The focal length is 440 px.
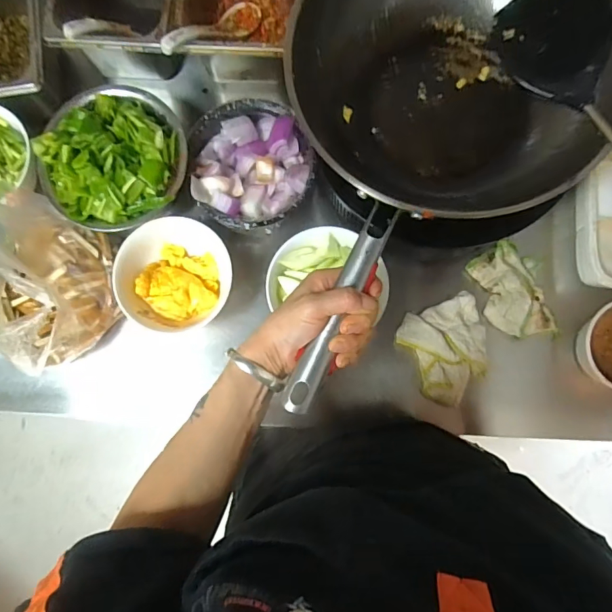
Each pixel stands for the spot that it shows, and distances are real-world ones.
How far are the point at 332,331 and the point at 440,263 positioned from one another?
0.284 metres

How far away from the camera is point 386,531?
0.238 m

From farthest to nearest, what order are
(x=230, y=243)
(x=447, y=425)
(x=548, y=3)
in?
(x=447, y=425) > (x=230, y=243) > (x=548, y=3)

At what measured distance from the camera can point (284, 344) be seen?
38.1 centimetres

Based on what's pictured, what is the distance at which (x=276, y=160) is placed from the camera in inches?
24.23

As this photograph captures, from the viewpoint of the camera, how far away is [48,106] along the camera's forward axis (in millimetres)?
641

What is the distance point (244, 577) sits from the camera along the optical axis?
0.206m

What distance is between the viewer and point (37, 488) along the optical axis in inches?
53.57

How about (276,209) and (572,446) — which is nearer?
(276,209)

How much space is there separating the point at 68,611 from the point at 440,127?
0.560 m

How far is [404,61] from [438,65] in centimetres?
4.0

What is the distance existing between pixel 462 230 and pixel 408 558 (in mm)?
413

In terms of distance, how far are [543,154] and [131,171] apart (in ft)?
1.487

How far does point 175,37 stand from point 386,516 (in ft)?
1.835

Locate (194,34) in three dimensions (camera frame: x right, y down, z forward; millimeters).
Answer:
(-136, -322, 565)

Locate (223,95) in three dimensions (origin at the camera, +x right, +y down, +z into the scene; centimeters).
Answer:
(-12.5, -30.8, 69.3)

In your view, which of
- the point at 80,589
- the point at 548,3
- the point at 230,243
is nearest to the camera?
the point at 80,589

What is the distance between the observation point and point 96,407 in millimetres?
1364

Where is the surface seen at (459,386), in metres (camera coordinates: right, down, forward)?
(0.197, 0.108, 0.573)

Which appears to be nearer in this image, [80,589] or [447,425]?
[80,589]

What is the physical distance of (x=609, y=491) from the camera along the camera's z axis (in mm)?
1295

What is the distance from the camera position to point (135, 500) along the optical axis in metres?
0.332

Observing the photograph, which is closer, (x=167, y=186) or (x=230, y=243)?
(x=167, y=186)
